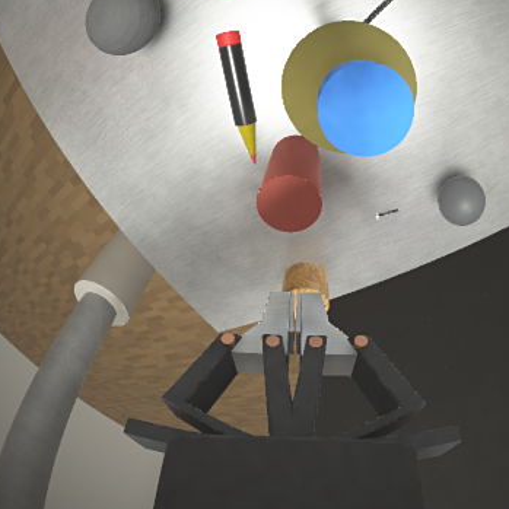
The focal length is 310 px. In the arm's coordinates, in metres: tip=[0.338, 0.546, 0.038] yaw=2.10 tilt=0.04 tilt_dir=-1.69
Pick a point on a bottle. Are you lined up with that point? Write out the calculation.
Bottle: at (355, 92)
Spot straight below the gripper: (302, 210)
Offset right in the image ≈ 0.017 m
Offset up in the image ≈ 0.081 m
Image right, in the arm's axes = (cos(yaw), sin(yaw)) = (cos(2.10), sin(2.10)) = (-0.505, 0.863)
Image up, in the arm's axes = (-sin(yaw), cos(yaw)) = (-0.863, -0.505)
Move = offset right * image right + offset up * image up = 0.017 * (-0.505, 0.863) + 0.081 * (-0.863, -0.505) = (-0.078, -0.026) m
New position = tip + move = (0.338, 0.546) + (-0.078, -0.026) = (0.260, 0.520) m
Length of the move = sqrt((-0.078)^2 + (-0.026)^2) = 0.082 m
Lined up (within 0.02 m)? 0.082 >= 0.02, so no
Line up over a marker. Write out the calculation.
Marker: at (238, 86)
Spot straight below the gripper: (302, 210)
Offset right in the image ≈ -0.047 m
Offset up in the image ≈ 0.066 m
Image right, in the arm's axes = (cos(yaw), sin(yaw)) = (cos(2.10), sin(2.10)) = (-0.505, 0.863)
Image up, in the arm's axes = (-sin(yaw), cos(yaw)) = (-0.863, -0.505)
Move = offset right * image right + offset up * image up = -0.047 * (-0.505, 0.863) + 0.066 * (-0.863, -0.505) = (-0.033, -0.074) m
New position = tip + move = (0.338, 0.546) + (-0.033, -0.074) = (0.305, 0.472) m
Length of the move = sqrt((-0.033)^2 + (-0.074)^2) = 0.081 m
Already lined up (within 0.02 m)? 0.081 >= 0.02, so no
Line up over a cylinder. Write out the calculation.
Cylinder: at (292, 185)
Spot straight below the gripper: (302, 210)
Offset right in the image ≈ -0.006 m
Offset up in the image ≈ 0.016 m
Image right, in the arm's axes = (cos(yaw), sin(yaw)) = (cos(2.10), sin(2.10)) = (-0.505, 0.863)
Image up, in the arm's axes = (-sin(yaw), cos(yaw)) = (-0.863, -0.505)
Move = offset right * image right + offset up * image up = -0.006 * (-0.505, 0.863) + 0.016 * (-0.863, -0.505) = (-0.011, -0.013) m
New position = tip + move = (0.338, 0.546) + (-0.011, -0.013) = (0.327, 0.533) m
Length of the move = sqrt((-0.011)^2 + (-0.013)^2) = 0.017 m
Already lined up (within 0.02 m)? 0.017 < 0.02, so yes
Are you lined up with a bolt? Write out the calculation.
Bolt: at (379, 9)
Spot straight below the gripper: (302, 210)
Offset right in the image ≈ 0.052 m
Offset up in the image ≈ 0.123 m
Image right, in the arm's axes = (cos(yaw), sin(yaw)) = (cos(2.10), sin(2.10)) = (-0.505, 0.863)
Image up, in the arm's axes = (-sin(yaw), cos(yaw)) = (-0.863, -0.505)
Move = offset right * image right + offset up * image up = 0.052 * (-0.505, 0.863) + 0.123 * (-0.863, -0.505) = (-0.132, -0.017) m
New position = tip + move = (0.338, 0.546) + (-0.132, -0.017) = (0.206, 0.529) m
Length of the move = sqrt((-0.132)^2 + (-0.017)^2) = 0.133 m
Lined up (within 0.02 m)? 0.133 >= 0.02, so no
